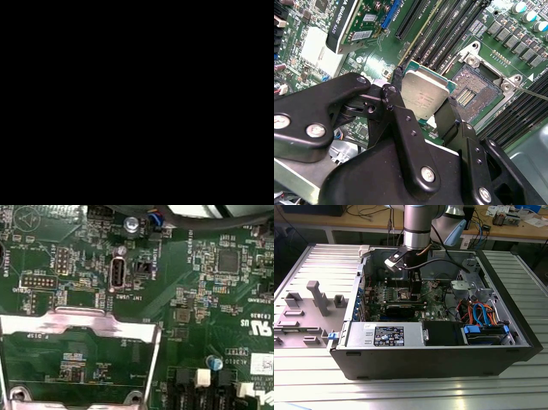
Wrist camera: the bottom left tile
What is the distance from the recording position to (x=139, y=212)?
18.5 cm

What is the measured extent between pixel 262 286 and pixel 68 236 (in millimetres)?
104

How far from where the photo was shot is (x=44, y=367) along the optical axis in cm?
18.6

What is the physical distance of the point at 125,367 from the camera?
0.624 ft

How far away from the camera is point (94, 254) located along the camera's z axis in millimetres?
193

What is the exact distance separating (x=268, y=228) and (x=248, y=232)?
0.44 inches

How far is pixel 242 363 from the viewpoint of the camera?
0.196m

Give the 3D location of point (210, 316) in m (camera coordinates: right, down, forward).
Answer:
(0.038, 0.005, 0.197)

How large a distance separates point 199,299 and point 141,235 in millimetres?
44

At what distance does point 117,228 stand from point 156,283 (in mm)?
34

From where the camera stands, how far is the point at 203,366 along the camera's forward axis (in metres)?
0.195

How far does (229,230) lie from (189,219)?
2.7cm

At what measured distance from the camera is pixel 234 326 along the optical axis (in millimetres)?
197

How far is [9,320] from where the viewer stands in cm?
18.7

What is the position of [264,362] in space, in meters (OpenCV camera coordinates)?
(0.068, 0.029, 0.198)

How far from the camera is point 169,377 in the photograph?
0.627 ft

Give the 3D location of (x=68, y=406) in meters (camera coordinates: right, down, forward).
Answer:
(-0.032, 0.047, 0.179)

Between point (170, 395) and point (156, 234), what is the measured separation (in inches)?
3.21
